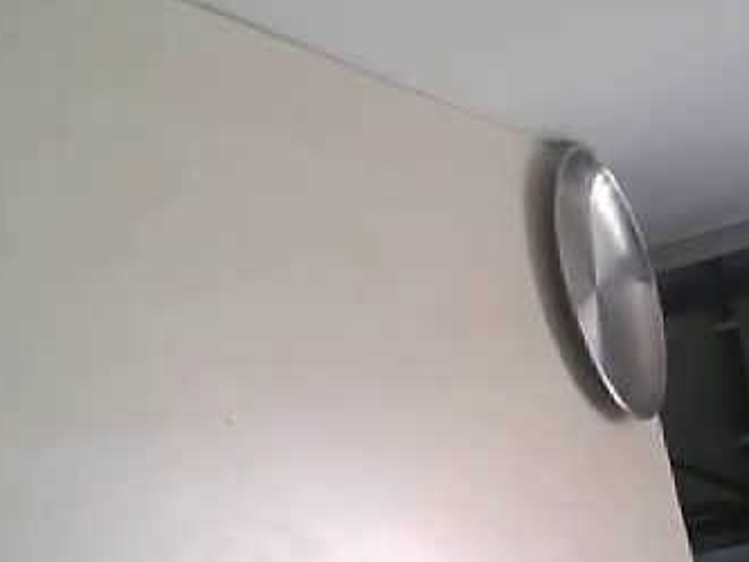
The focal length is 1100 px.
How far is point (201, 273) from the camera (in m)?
0.407
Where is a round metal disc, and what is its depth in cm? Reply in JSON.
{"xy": [606, 268], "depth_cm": 84.6}
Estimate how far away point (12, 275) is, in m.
0.328
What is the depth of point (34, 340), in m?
0.330
